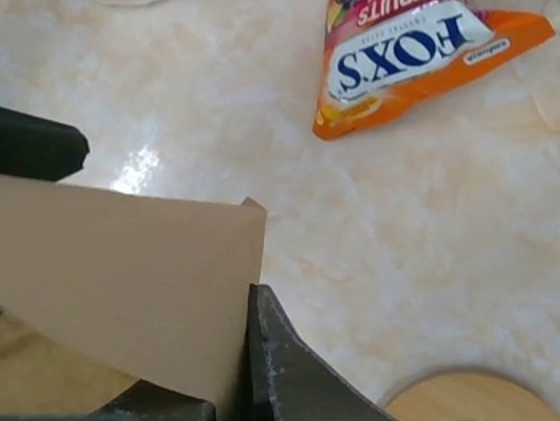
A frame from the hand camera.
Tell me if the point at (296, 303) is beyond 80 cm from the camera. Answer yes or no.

no

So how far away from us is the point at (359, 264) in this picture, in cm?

Approximately 37.3 cm.

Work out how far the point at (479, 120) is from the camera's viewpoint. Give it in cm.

Looks like 37.2 cm.

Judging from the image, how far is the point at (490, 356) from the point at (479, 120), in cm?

My estimate is 13.6 cm.

